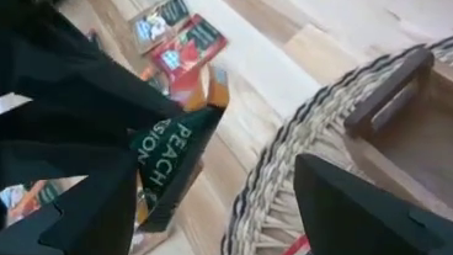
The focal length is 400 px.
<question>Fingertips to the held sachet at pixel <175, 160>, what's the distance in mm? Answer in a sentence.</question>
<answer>Distance from the claw tips to the held sachet at pixel <175, 160> is estimated at 12 mm.</answer>
